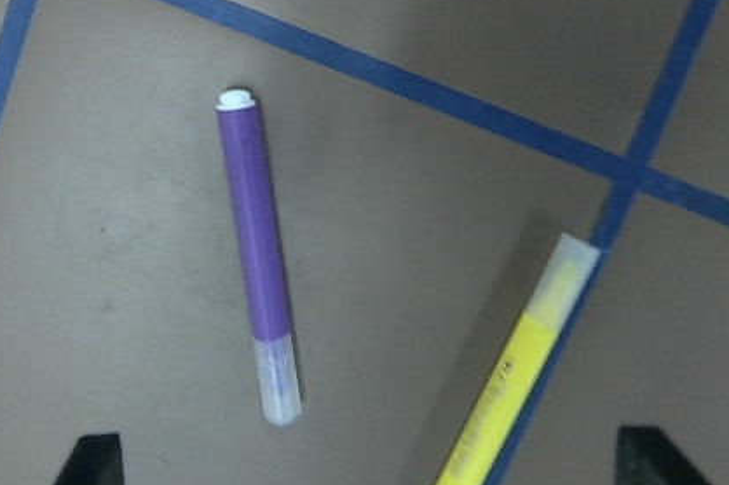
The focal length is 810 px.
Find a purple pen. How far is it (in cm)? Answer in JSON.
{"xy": [258, 257], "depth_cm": 31.4}
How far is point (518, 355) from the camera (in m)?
0.319
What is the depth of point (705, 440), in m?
0.334
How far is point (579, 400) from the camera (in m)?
0.332
